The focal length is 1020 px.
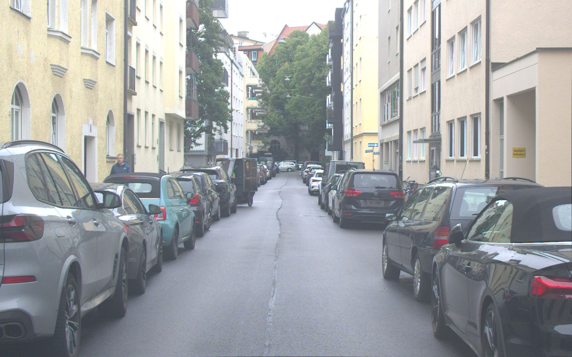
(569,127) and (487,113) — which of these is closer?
(569,127)

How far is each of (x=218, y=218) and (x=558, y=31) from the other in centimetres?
1029

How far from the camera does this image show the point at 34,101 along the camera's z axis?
24106 mm

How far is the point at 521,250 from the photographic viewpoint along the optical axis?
6733mm

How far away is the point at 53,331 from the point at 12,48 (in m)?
15.8

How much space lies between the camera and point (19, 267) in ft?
22.7

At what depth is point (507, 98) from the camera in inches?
1051

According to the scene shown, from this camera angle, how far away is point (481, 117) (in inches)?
1203

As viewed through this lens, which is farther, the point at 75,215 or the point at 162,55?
the point at 162,55

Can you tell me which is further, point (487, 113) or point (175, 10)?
point (175, 10)

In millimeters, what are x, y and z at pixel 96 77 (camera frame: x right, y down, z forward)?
(-5635, -2917, 30724)

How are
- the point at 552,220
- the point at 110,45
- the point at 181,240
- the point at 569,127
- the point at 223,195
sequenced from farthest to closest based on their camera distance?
the point at 110,45 > the point at 223,195 > the point at 569,127 > the point at 181,240 > the point at 552,220

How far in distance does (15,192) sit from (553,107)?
17199 millimetres

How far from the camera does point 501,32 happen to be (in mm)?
27256

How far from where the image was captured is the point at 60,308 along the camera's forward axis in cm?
719

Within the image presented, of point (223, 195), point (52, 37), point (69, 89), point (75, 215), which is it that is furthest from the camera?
point (223, 195)

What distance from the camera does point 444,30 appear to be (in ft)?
128

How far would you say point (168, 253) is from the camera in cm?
1528

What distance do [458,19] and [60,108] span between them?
14.8 meters

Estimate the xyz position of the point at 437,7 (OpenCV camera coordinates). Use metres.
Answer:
(5.99, -6.51, 39.94)

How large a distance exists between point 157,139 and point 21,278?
38.6 m

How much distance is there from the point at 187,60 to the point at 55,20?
27.4 meters

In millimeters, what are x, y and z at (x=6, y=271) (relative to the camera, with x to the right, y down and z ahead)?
(-1875, 651, 6886)
